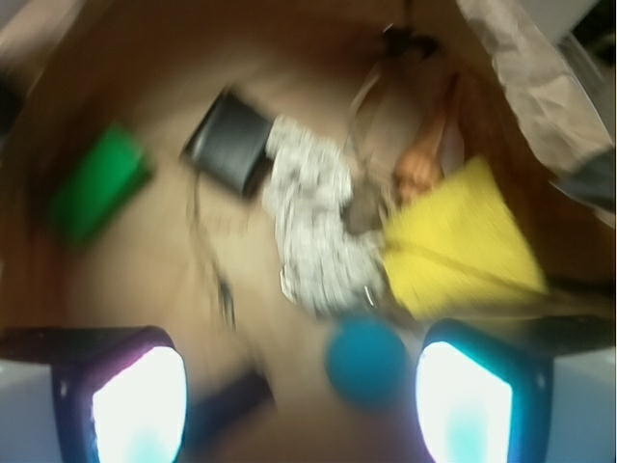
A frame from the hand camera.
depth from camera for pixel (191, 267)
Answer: Roughly 0.189 metres.
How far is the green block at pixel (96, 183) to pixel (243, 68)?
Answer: Straight line: 0.116 metres.
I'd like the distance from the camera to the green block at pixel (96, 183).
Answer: Estimated at 0.186 metres.
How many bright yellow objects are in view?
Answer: There is one bright yellow object.
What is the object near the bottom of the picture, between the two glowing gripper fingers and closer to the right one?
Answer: A round blue object, like a ball
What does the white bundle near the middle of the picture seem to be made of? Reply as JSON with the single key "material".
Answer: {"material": "string or yarn"}
